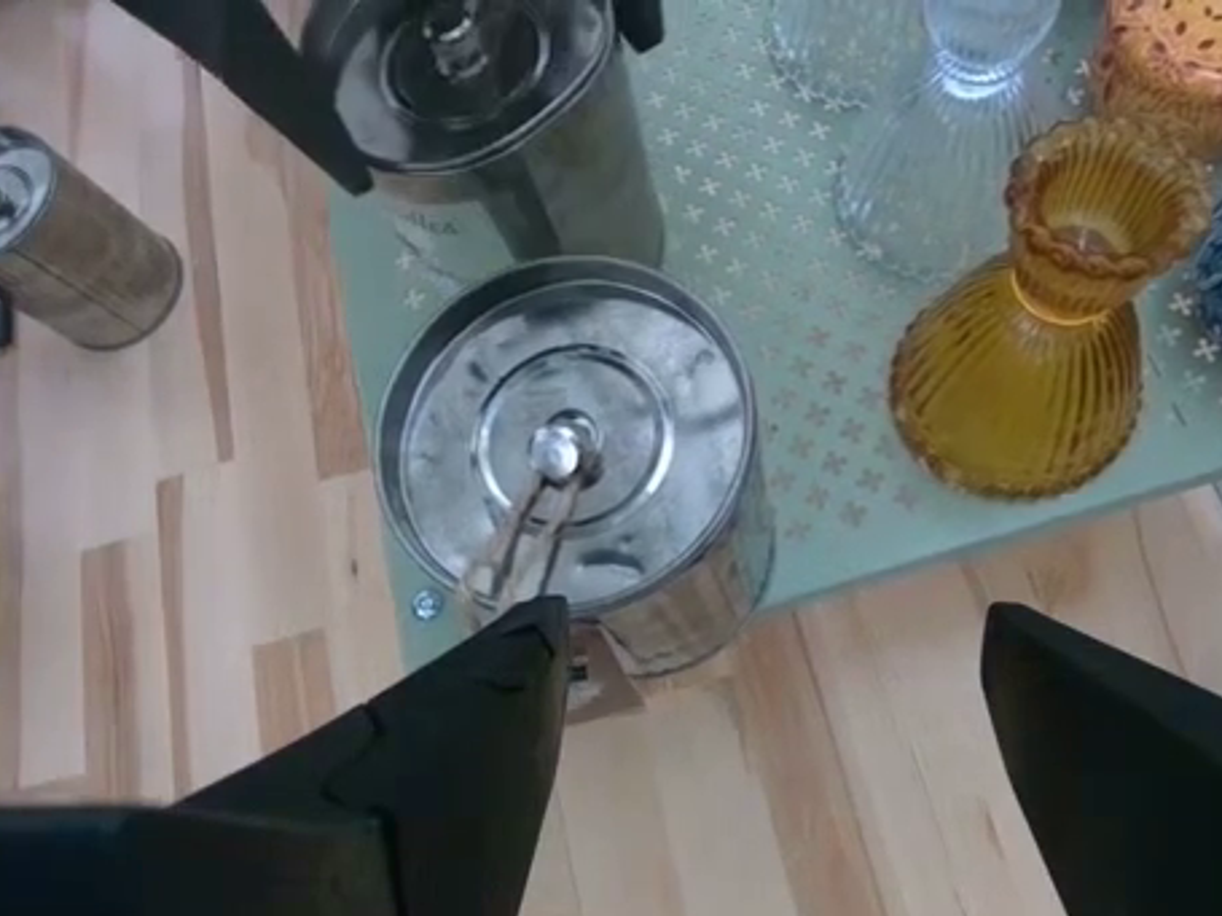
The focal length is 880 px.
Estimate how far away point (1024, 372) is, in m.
0.21
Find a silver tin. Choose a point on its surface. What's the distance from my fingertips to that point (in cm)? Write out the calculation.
Where the fingertips would meet: at (780, 634), depth ≈ 10.9 cm
Silver tin: at (41, 232), depth ≈ 39.7 cm
Forward = object depth − fingertip depth = 39.7 − 10.9 = 28.8 cm
Right of the fingertips ≈ -31.1 cm
Down from the fingertips ≈ -13.5 cm
Straight-line distance = √(forward² + right² + down²) = √(28.8² + (-31.1)² + (-13.5)²) = 44.5 cm
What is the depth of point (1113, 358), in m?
0.21
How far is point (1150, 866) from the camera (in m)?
0.07
